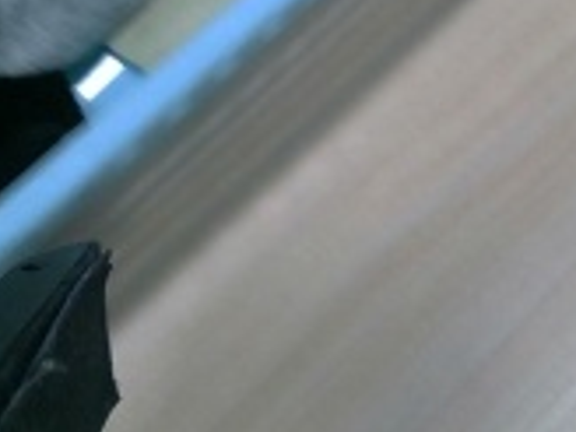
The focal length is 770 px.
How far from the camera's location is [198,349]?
192 mm

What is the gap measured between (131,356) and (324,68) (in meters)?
0.090

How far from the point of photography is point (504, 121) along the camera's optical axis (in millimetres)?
212

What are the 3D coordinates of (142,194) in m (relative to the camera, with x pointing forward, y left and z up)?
(0.192, 0.037, 0.005)

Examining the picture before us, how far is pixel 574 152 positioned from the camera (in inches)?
8.49

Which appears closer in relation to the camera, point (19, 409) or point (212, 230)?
point (19, 409)

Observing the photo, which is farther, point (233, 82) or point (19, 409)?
point (233, 82)

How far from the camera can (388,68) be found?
20.7cm

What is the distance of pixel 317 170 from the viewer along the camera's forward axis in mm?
201

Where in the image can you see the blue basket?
(64, 180)

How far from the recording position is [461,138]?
210mm

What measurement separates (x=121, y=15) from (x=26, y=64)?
0.025m

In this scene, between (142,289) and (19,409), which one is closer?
(19,409)

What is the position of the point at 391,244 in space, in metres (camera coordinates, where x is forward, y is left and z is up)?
(0.204, -0.028, -0.008)

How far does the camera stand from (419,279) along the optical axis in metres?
0.204

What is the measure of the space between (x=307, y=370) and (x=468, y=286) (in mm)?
50

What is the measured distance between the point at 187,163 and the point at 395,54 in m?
0.064

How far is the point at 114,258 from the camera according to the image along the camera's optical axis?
0.622 feet
